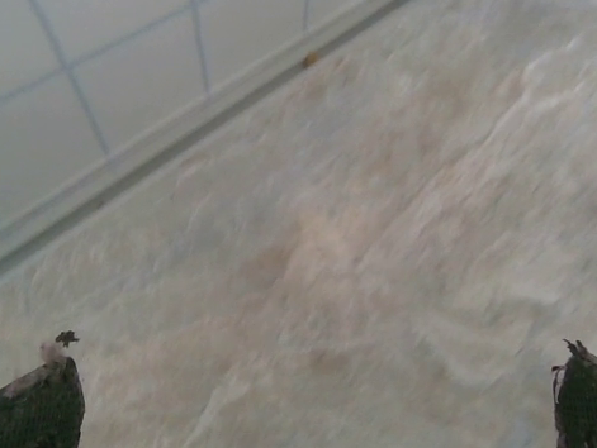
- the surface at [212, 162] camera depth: 9 in
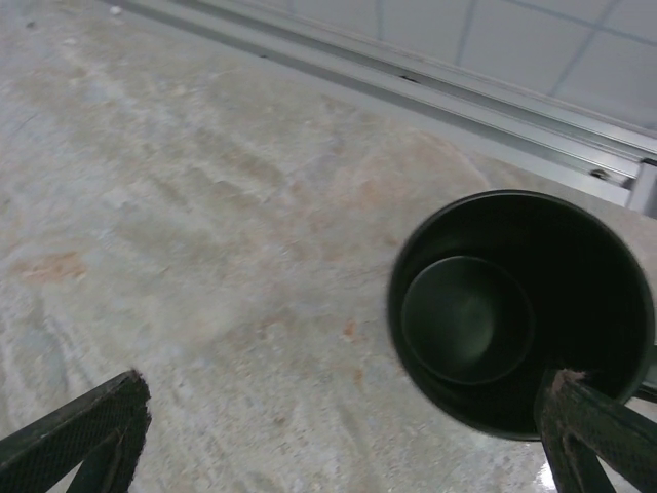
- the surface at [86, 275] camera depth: 10 in
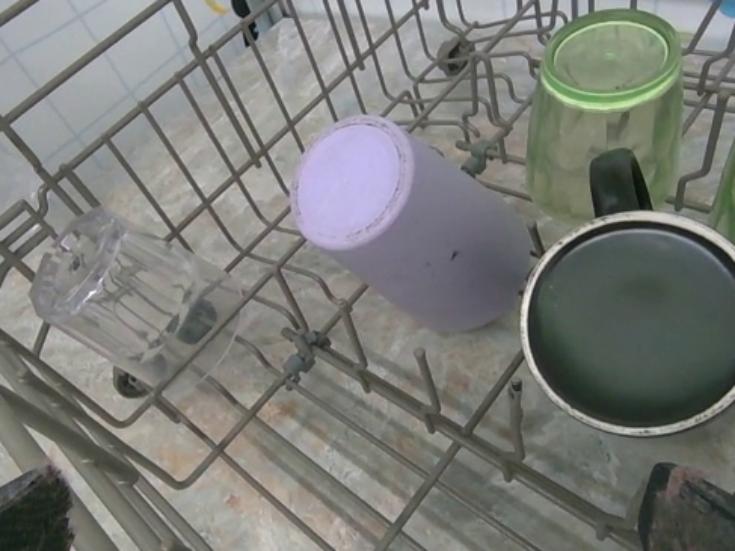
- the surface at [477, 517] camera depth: 12 in
